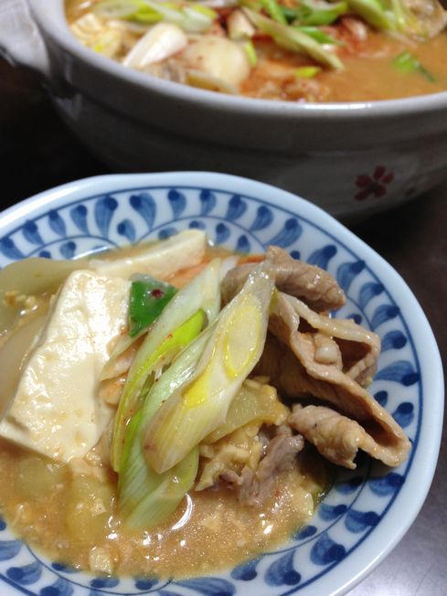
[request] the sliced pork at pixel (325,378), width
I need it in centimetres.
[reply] About 2.6 centimetres
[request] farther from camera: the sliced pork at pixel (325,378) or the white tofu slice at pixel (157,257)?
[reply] The white tofu slice
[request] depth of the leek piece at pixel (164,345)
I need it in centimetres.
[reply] About 28.3 centimetres
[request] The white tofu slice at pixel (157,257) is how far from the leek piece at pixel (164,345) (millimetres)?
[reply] About 51 millimetres
